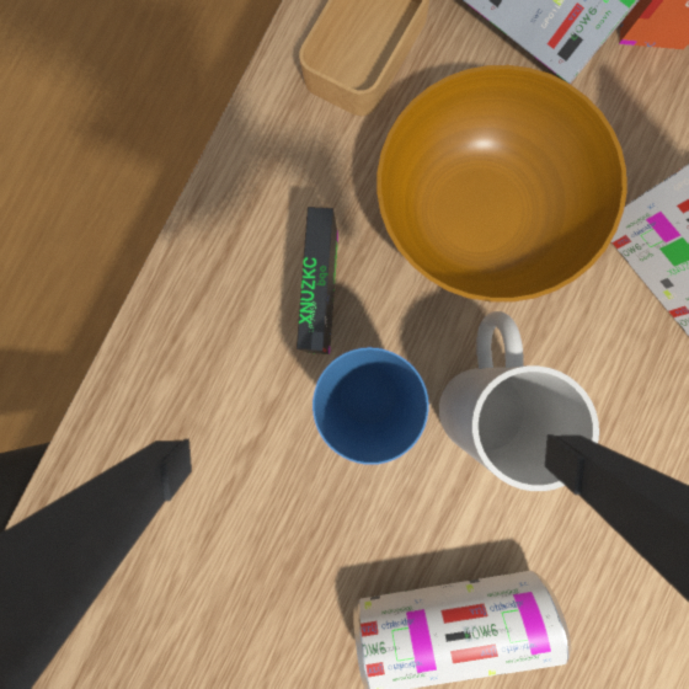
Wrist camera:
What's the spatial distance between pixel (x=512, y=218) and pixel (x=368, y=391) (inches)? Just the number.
7.0
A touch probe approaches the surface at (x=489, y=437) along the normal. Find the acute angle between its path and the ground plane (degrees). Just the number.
90
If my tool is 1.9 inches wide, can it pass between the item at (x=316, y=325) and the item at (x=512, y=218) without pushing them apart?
No.
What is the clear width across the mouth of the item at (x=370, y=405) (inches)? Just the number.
2.4
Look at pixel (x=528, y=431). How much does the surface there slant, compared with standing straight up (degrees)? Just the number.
0
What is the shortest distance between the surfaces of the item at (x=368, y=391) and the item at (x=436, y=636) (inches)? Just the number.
4.4
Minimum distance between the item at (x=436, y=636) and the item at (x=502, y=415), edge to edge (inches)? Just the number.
3.1
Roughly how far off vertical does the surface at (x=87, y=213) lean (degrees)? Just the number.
0
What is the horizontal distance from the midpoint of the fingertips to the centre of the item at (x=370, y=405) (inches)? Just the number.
0.2
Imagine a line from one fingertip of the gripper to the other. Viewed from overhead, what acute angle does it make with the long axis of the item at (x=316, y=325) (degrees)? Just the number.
85
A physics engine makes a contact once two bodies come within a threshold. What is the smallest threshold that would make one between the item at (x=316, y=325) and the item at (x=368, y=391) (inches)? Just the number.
0.6
